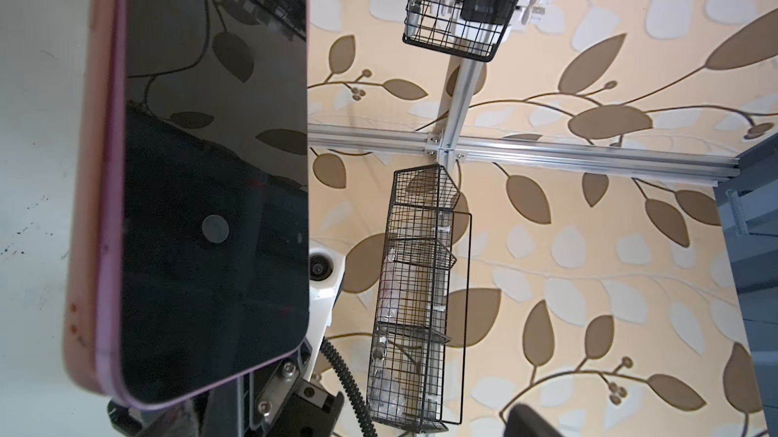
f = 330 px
Is the pink phone case at (112,175) neither right of the centre nor in the exact middle of the photo?
Answer:
Yes.
Is the pixel column number of the pink phone case at (112,175) lower than that of the image's centre column?
Answer:
Yes.
In a left-to-right mirrored copy of this picture, which half holds the purple-edged phone: right or left?
Answer:
Right.
Dragging the purple-edged phone to the right in the image: toward the centre or away from the centre?
Answer:
Toward the centre.
